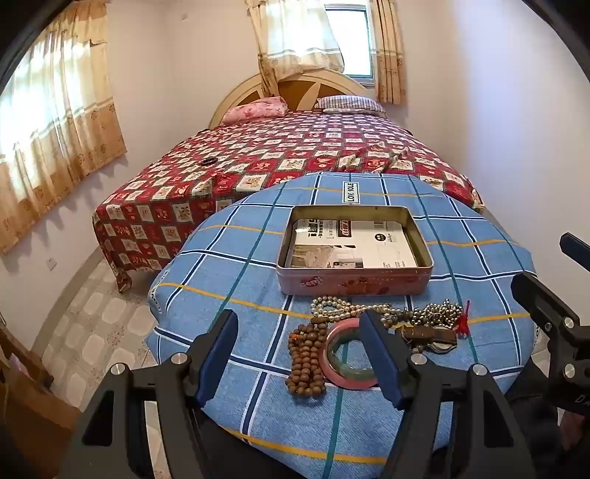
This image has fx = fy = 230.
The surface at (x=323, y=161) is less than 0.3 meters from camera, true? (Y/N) N
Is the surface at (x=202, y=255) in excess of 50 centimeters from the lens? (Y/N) N
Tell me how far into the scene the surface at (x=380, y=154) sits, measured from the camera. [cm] About 68.2 centimeters
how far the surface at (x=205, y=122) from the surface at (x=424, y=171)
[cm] About 254.7 centimeters
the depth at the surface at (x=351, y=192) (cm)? About 47.9 centimeters
